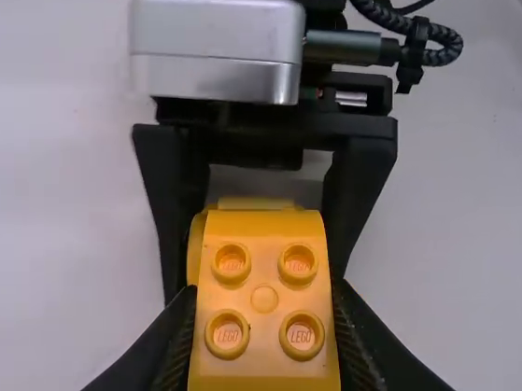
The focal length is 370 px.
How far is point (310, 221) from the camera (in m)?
0.099
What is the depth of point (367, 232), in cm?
19.0
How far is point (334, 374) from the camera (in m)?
0.078
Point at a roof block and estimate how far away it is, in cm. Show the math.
Position in the image: (264, 261)
Opposite edges: (196, 294), (331, 294)
Span in the image = 331 - 196 = 135 px
Physical span ≈ 3.2 cm
Distance = focal length × physical span / span in the image = 370 × 3.2 / 135 = 8.8 cm
